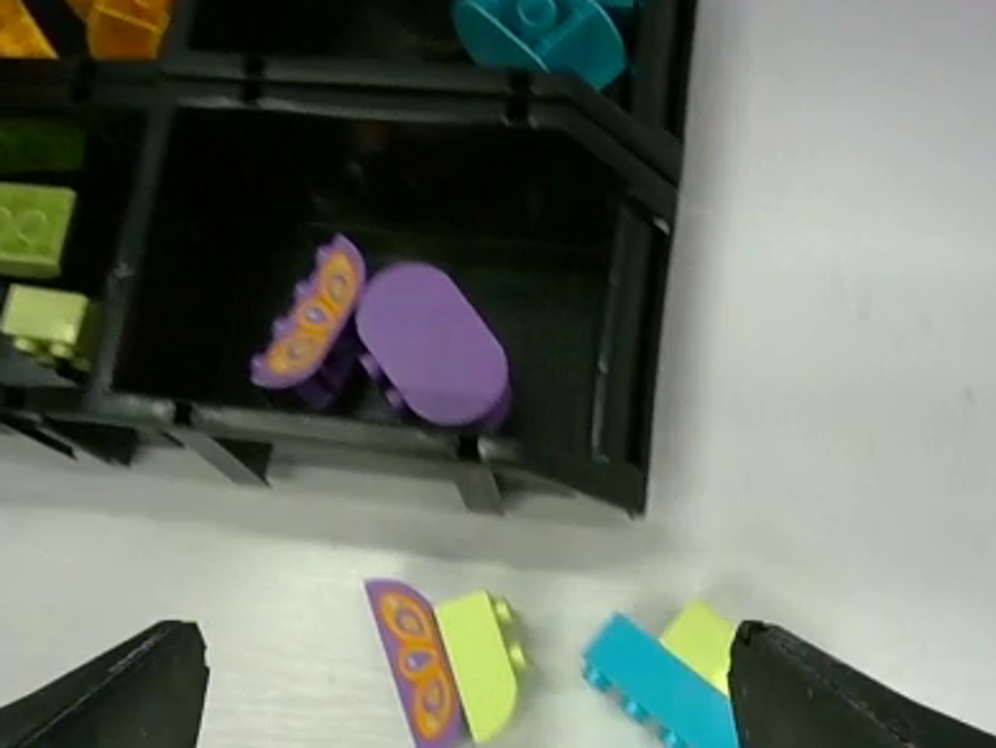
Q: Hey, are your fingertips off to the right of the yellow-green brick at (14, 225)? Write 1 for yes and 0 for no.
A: 1
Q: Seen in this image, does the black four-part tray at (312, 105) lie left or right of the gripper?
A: left
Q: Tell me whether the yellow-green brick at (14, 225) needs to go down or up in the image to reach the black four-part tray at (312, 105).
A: up
